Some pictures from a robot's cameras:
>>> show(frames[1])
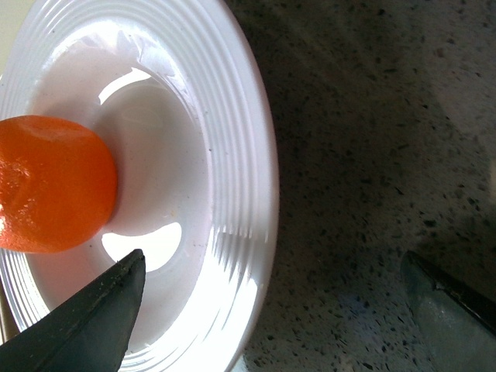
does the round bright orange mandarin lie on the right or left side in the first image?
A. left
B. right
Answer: A. left
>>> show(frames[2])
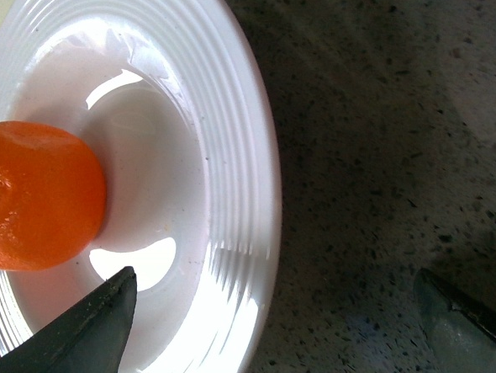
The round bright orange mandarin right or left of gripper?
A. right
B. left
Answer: B. left
